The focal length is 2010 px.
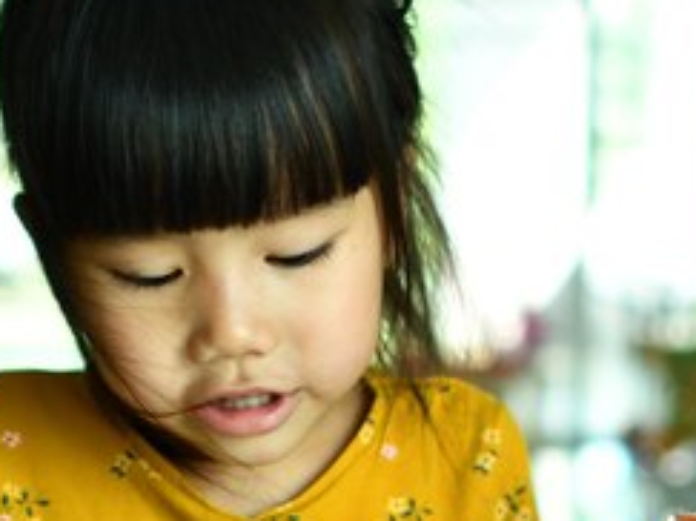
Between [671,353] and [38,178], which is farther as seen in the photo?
[671,353]

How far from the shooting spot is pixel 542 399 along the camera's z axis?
184 inches

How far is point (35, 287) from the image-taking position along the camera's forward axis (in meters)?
4.58

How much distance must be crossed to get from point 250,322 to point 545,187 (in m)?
3.83

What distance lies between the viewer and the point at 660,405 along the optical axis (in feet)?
14.7

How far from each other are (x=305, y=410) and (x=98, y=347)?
135 mm

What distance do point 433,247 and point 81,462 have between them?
23cm

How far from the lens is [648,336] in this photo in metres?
4.43

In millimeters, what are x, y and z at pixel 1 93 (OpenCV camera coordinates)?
(-167, -81, 971)

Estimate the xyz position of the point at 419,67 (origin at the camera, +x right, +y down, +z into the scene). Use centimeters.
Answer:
(4, -11, 112)

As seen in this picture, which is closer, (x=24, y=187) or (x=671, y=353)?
(x=24, y=187)

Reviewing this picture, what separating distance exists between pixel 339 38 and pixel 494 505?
13.5 inches

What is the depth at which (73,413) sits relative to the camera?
114 cm

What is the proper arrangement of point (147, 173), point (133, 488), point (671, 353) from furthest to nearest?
point (671, 353) > point (133, 488) > point (147, 173)

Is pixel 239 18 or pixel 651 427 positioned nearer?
pixel 239 18

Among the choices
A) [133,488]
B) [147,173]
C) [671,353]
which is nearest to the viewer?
[147,173]

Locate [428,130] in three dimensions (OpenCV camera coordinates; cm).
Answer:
(5, -7, 114)

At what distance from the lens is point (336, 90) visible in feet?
3.11

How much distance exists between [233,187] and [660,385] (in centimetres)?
359

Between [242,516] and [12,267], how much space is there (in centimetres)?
351

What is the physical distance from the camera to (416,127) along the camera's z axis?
1.06m

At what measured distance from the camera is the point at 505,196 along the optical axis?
469 centimetres

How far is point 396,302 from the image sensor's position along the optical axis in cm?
112
